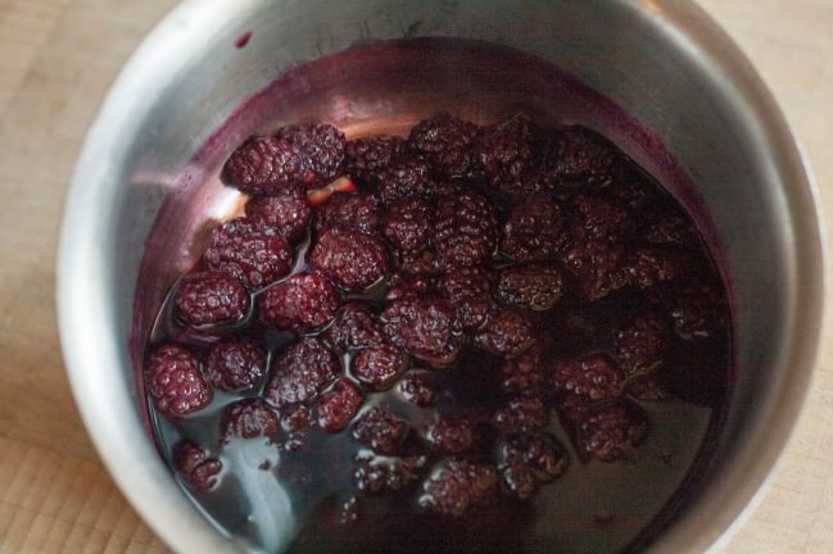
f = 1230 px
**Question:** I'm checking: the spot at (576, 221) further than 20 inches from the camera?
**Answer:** No.

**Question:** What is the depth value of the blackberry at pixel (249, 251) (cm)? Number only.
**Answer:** 32

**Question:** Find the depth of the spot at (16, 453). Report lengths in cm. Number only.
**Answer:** 32

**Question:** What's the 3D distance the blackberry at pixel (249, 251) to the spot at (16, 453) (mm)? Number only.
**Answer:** 80

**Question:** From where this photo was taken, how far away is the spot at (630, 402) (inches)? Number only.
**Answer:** 12

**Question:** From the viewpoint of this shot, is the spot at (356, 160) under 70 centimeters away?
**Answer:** Yes.

